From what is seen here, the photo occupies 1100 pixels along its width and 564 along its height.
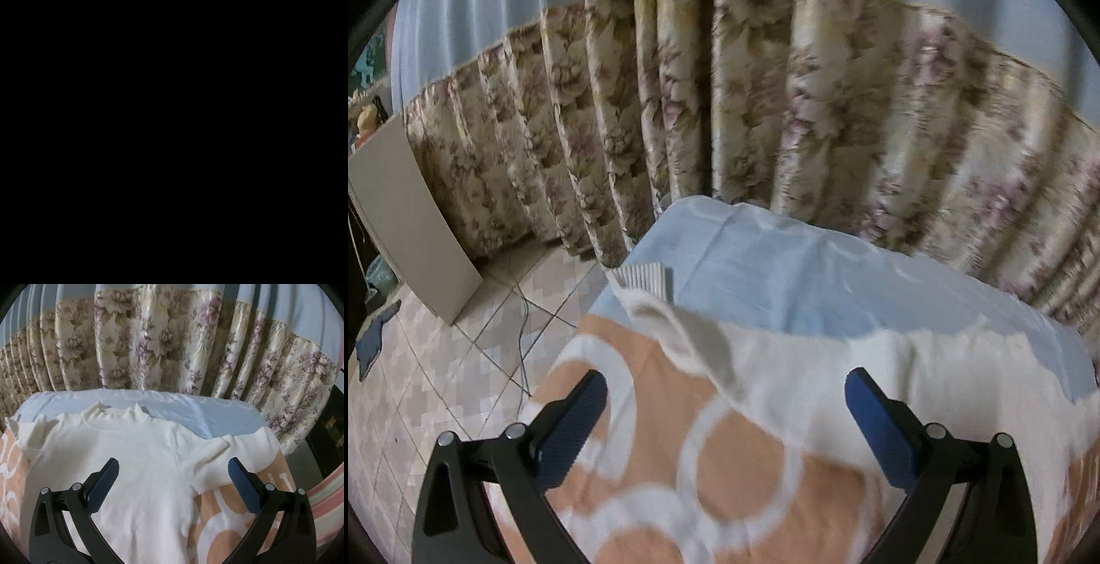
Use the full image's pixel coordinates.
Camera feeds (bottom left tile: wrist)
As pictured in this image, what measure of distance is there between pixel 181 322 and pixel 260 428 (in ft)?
1.64

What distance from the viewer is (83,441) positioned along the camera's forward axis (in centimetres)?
25.6

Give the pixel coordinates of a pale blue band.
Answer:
[193,413]

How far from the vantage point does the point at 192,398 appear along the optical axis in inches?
16.57

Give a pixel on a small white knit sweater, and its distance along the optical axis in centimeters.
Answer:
[140, 456], 25.6 centimeters

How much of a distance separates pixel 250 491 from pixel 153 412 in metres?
0.32

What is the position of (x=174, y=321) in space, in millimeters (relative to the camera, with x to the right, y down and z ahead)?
(11, -412, 432)

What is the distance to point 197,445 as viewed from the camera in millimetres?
294

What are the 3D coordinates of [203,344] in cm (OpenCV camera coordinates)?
(11.4, -28.6, 42.0)

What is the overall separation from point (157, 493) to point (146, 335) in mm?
479

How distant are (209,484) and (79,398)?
45.8 centimetres

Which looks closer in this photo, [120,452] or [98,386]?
[120,452]

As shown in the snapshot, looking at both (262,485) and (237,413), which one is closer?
(262,485)

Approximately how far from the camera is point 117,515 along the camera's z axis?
0.539 ft

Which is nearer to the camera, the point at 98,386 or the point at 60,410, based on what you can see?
the point at 60,410

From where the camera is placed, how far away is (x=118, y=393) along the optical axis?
0.41m

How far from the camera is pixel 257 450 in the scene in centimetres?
30.2

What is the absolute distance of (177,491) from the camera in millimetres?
210

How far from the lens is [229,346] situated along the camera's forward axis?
43.3 cm
